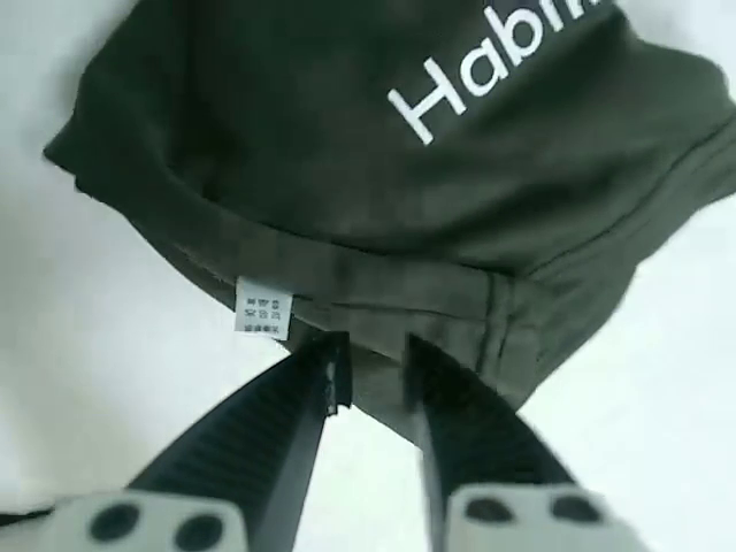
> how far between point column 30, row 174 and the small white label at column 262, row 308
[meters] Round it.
Looks like 0.09 m.
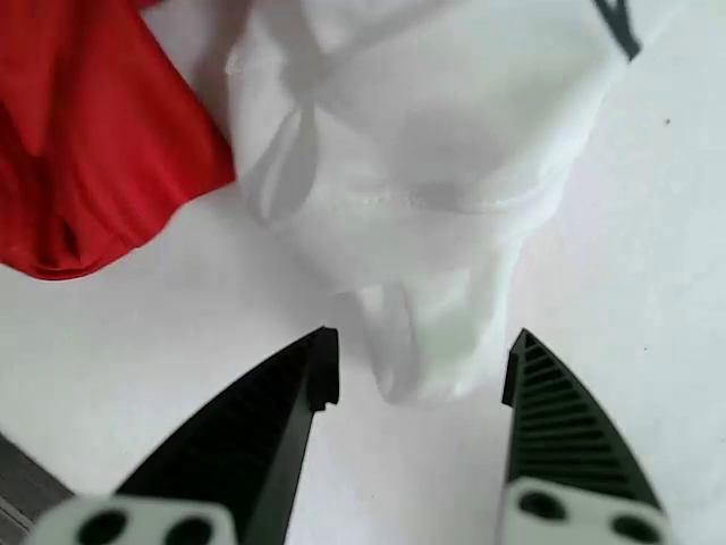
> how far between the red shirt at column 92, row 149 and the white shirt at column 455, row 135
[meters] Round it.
Looks like 0.10 m.
